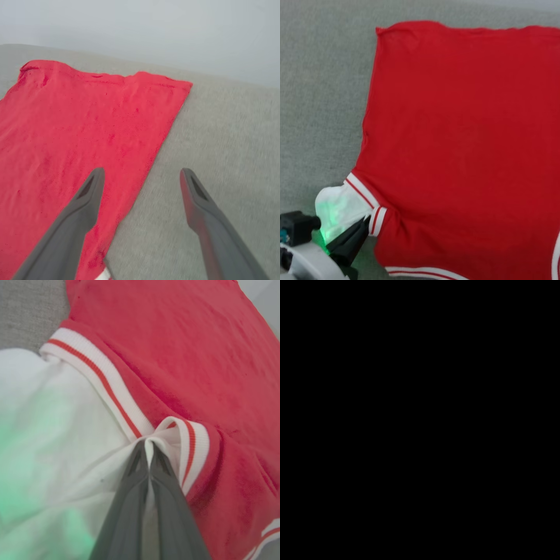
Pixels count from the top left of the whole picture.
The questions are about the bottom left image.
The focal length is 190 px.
Please estimate how far the garment at (199, 366) lies from the spot at pixel (177, 391).
Options: 4.3 centimeters | 6.5 centimeters
4.3 centimeters
Work out how far the garment at (199, 366) is from the camera's viewpoint.
Options: 9.5 centimeters | 14.6 centimeters
14.6 centimeters
So which is further, the spot at pixel (238, 352) or the spot at pixel (9, 303)?
Options: the spot at pixel (238, 352) | the spot at pixel (9, 303)
the spot at pixel (238, 352)
From the camera's point of view, is the spot at pixel (143, 466) or the spot at pixel (251, 343) farther away?
Options: the spot at pixel (143, 466) | the spot at pixel (251, 343)
the spot at pixel (251, 343)
the spot at pixel (70, 416) vs the spot at pixel (183, 360), which is further away
Options: the spot at pixel (70, 416) | the spot at pixel (183, 360)
the spot at pixel (183, 360)
